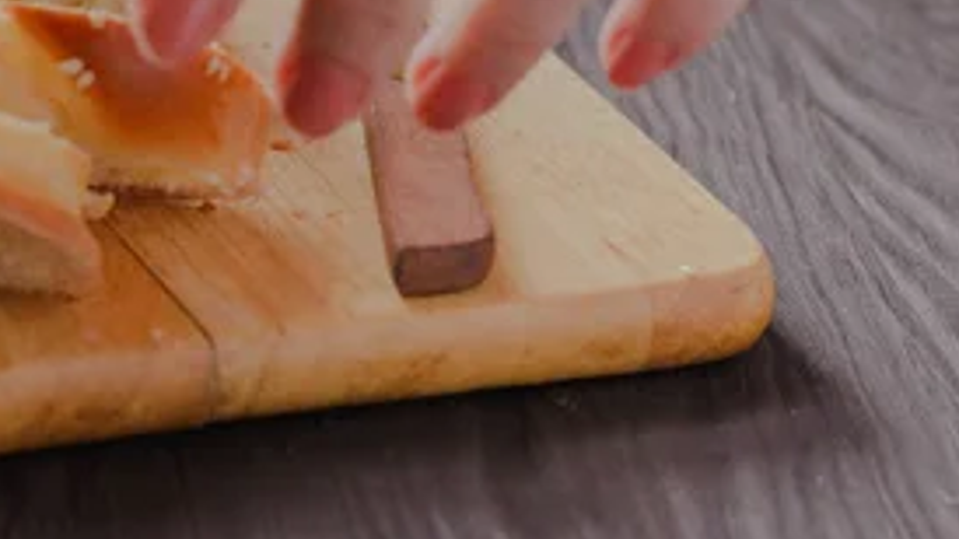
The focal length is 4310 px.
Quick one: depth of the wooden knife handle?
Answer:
Approximately 73 centimetres
